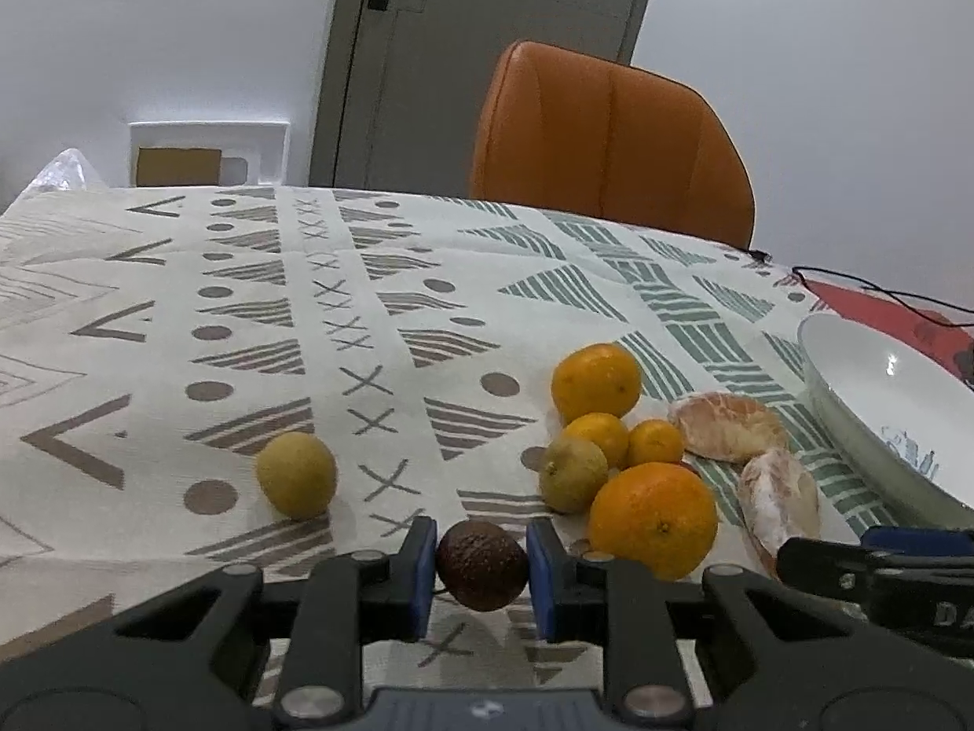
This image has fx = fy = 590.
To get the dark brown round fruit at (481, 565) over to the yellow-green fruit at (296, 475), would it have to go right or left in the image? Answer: Left.
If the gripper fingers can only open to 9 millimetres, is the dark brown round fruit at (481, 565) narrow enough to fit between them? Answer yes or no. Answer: No.
